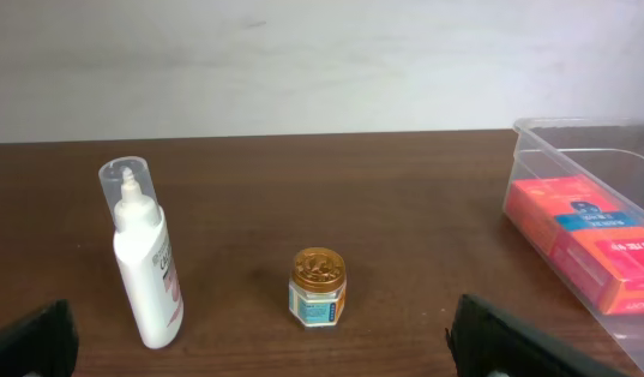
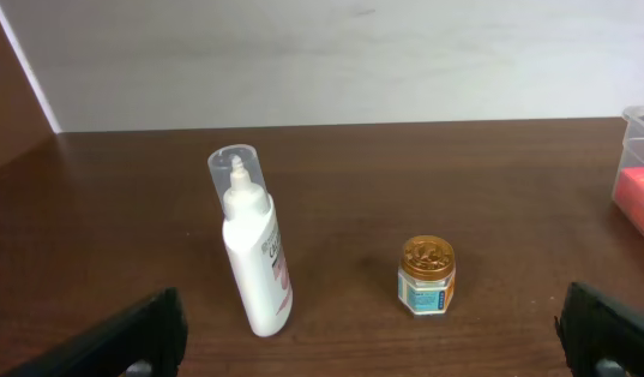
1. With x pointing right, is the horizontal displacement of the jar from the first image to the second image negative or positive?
Positive.
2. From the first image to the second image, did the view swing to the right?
No.
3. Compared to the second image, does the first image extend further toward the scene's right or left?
Right.
